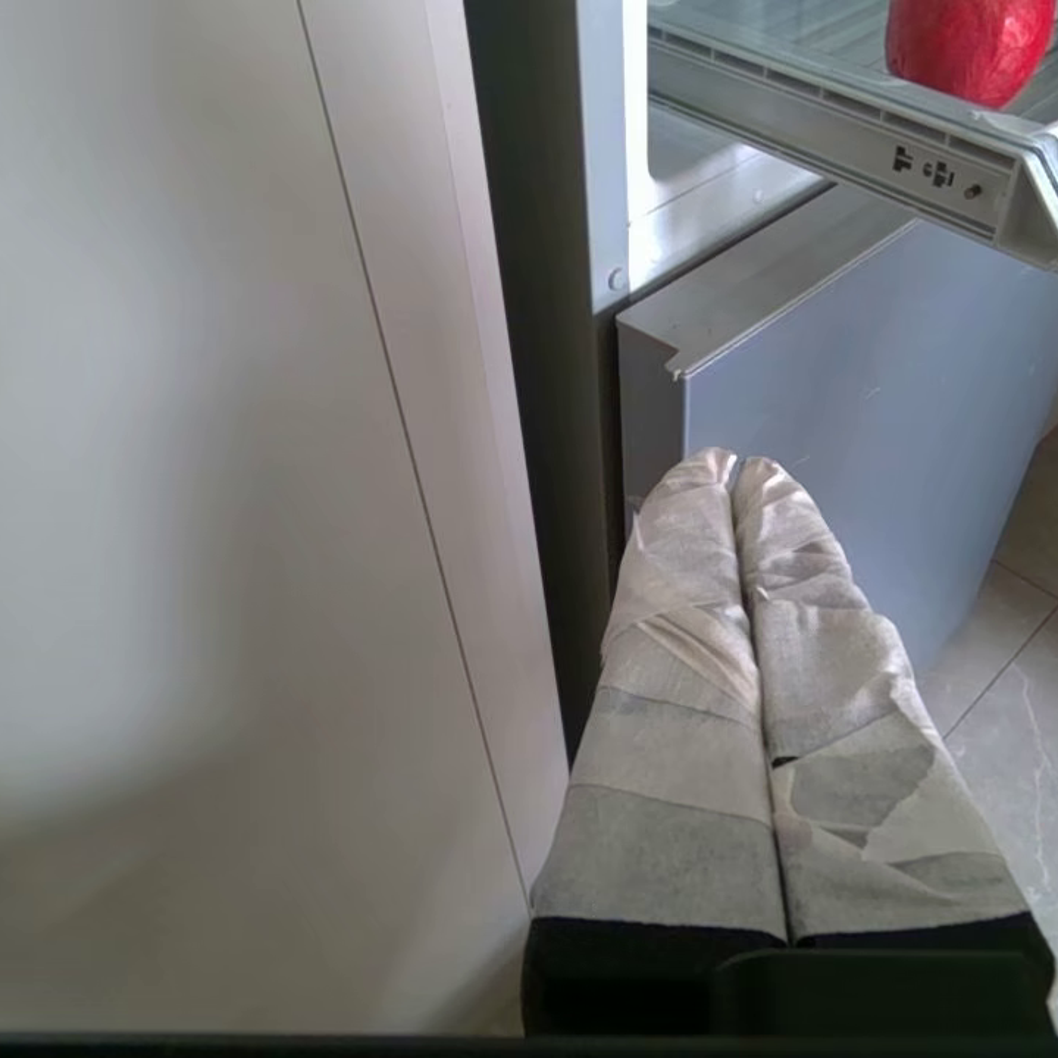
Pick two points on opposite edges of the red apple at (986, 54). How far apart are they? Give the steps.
Physical span: about 7.3 cm
Opposite edges: (886, 54), (1044, 54)
Apparent span = 1044 - 886 = 158 px
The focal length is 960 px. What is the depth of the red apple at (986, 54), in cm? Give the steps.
Depth = focal length * physical span / apparent span = 960 * 7.3 / 158 = 44.4 cm
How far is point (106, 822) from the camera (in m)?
0.434
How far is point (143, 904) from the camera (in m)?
0.485
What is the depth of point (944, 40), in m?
0.445
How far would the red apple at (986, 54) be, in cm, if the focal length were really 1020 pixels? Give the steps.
Depth = focal length * physical span / apparent span = 1020 * 7.3 / 158 = 47.1 cm
